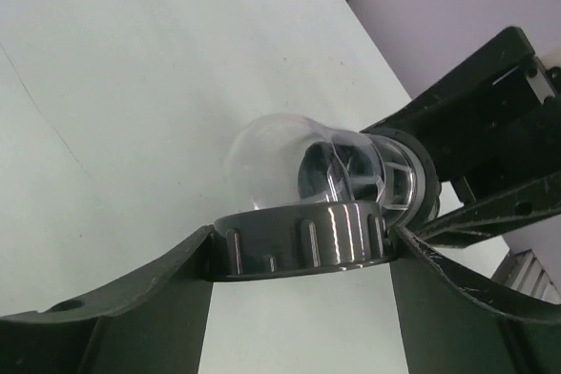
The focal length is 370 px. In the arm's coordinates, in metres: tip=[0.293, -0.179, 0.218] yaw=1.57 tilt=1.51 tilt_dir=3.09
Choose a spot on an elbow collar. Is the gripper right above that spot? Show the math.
Elbow collar: at (286, 235)
Going straight down, the gripper lands at: (154, 333)
Offset right in the picture ≈ -0.020 m (as if seen from straight overhead; perspective puts the point's pixel right of the landing spot)
Offset up in the picture ≈ -0.018 m (as if seen from straight overhead; perspective puts the point's pixel above the landing spot)
Picture right, in the arm's axes = (cos(yaw), sin(yaw)) = (cos(1.57), sin(1.57)) = (0.001, 1.000)
Picture up, in the arm's axes = (-sin(yaw), cos(yaw)) = (-1.000, 0.001)
Move = offset right * picture right + offset up * picture up = -0.020 * (0.001, 1.000) + (-0.018) * (-1.000, 0.001) = (0.018, -0.020) m
New position = tip + move = (0.293, -0.179) + (0.018, -0.020) = (0.311, -0.199) m
Length of the move = sqrt(0.018^2 + (-0.020)^2) = 0.027 m
Lined up (within 0.02 m)? 0.027 >= 0.02, so no
